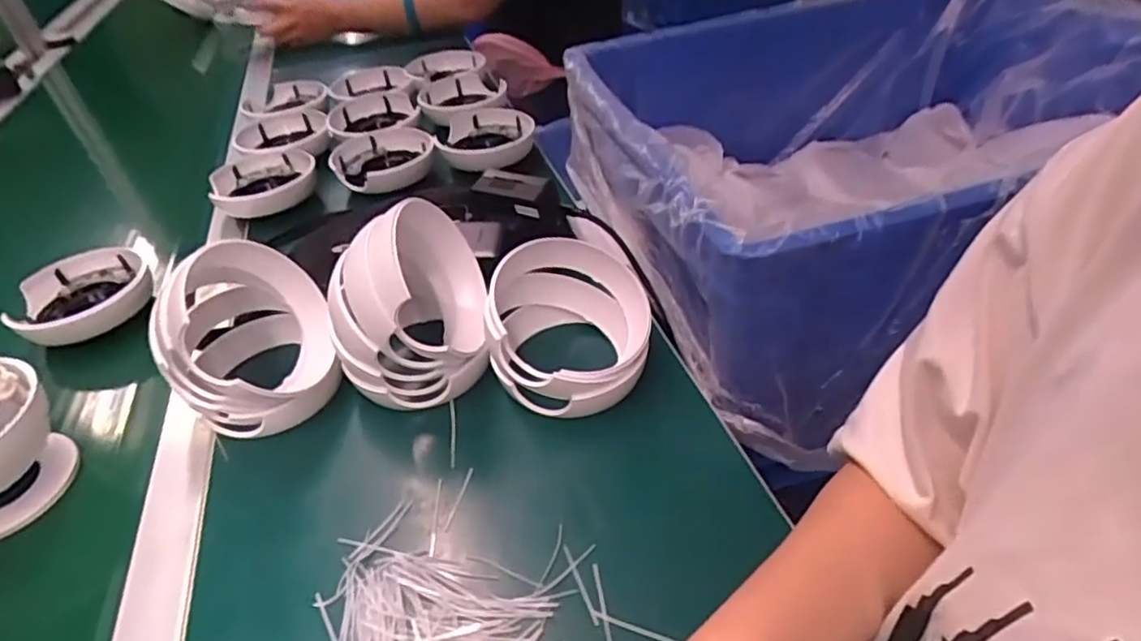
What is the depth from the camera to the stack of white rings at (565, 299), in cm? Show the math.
Edge pixels: (568, 238), (568, 417)
Real size across the line of sight: about 13.1 cm
Size in pixels = 417 - 238 = 179 px
Focal length: about 640 px
Depth = focal length * real size / size in pixels = 640 * 13.1 / 179 = 46.8 cm
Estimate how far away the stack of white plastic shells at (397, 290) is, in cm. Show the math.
Edge pixels: (407, 197), (406, 410)
Real size across the line of sight: about 15.6 cm
Size in pixels = sqrt((407 - 406)^2 + (410 - 197)^2) = 213 px
Depth = focal length * real size / size in pixels = 640 * 15.6 / 213 = 46.9 cm
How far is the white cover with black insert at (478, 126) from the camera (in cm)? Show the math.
Edge pixels: (434, 144), (535, 128)
Real size across the line of sight: about 12.1 cm
Size in pixels = sqrt((535 - 434)^2 + (144 - 128)^2) = 102 px
Depth = focal length * real size / size in pixels = 640 * 12.1 / 102 = 75.9 cm
